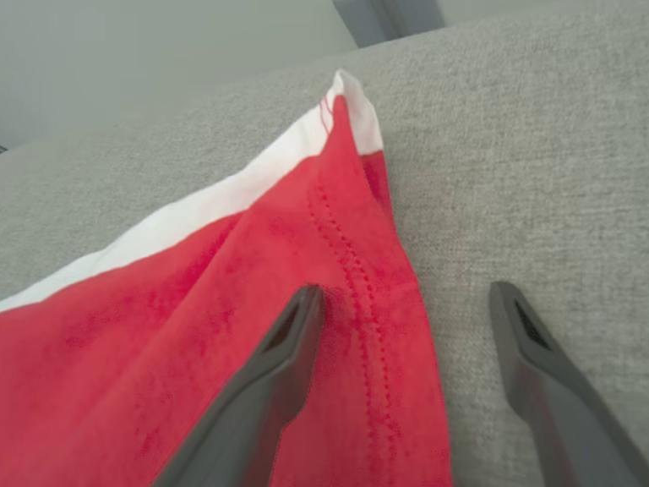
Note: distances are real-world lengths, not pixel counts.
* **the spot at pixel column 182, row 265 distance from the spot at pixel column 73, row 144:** 0.21m.
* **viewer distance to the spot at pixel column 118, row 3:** 0.57m.
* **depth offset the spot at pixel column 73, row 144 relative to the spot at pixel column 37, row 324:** 0.14m.
